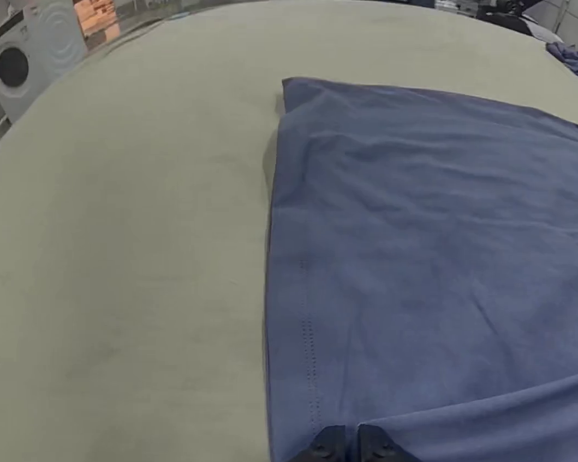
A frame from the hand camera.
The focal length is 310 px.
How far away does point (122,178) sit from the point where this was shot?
23.1 cm.
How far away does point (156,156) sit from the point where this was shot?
24.2 cm.
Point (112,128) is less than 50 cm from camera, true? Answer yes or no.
Yes.
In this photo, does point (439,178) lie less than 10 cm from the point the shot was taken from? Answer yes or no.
No.
